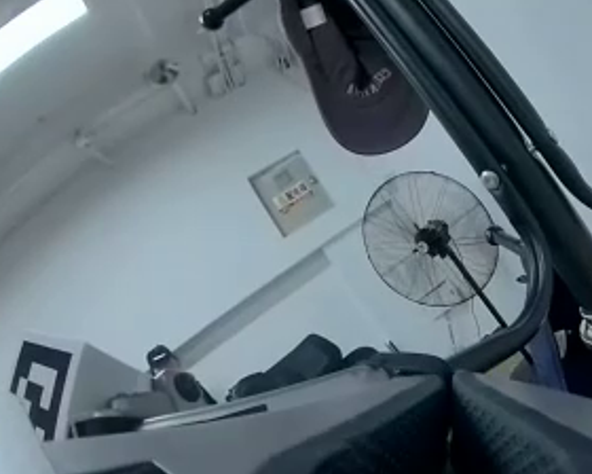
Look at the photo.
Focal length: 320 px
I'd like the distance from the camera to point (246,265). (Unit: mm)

The camera is 2751 mm from point (246,265).

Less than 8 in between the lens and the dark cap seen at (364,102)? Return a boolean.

false

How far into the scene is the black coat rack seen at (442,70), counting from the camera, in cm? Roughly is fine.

About 16 cm.

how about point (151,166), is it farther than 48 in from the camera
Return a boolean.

true

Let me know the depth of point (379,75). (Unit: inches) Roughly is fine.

Close to 16 in.

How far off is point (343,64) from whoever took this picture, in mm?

Depth: 419 mm.

